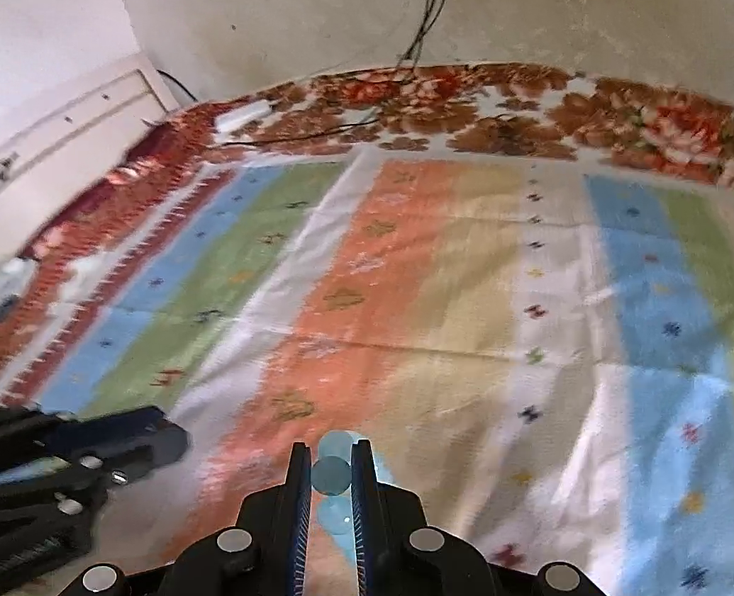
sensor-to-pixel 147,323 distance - 475 mm.
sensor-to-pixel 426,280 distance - 454 mm.
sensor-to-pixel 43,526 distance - 88 mm.
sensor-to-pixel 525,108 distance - 786 mm.
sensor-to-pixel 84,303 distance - 545 mm.
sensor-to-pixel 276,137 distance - 899 mm.
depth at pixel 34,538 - 82 mm.
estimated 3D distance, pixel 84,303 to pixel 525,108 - 863 mm.
